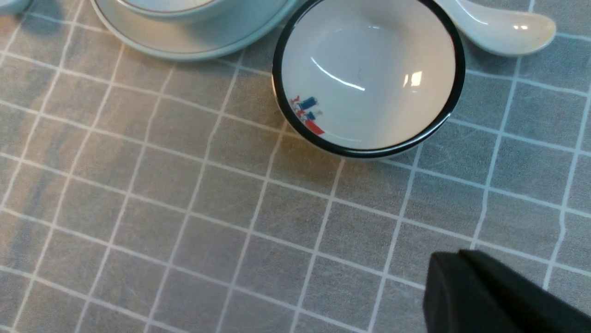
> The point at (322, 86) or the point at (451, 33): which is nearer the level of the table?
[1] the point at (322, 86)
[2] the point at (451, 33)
1
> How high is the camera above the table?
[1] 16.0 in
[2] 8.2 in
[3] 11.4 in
3
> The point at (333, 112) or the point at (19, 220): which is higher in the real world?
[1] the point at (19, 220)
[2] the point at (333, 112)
2
